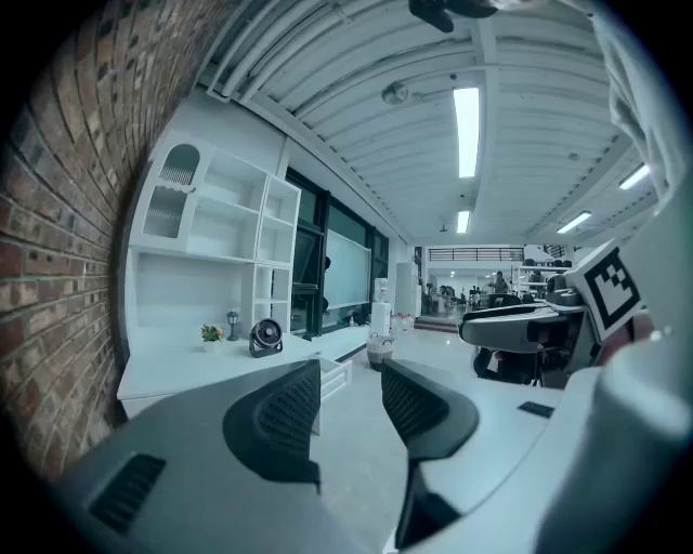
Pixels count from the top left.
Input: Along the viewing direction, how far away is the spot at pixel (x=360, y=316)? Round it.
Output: 3.31m
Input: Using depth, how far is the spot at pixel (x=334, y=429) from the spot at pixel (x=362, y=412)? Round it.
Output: 0.32m
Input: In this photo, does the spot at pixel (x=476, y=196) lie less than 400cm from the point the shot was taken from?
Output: yes
